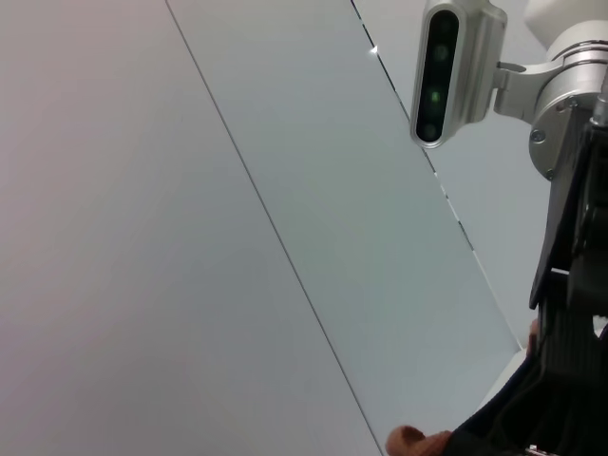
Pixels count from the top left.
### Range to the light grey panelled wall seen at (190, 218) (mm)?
580

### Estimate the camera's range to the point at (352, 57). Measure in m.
0.871

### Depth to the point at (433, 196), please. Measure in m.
0.911

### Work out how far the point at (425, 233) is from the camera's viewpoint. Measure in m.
0.865

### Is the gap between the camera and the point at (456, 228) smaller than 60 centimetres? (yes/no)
No.

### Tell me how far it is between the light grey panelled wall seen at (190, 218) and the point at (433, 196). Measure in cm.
46.4

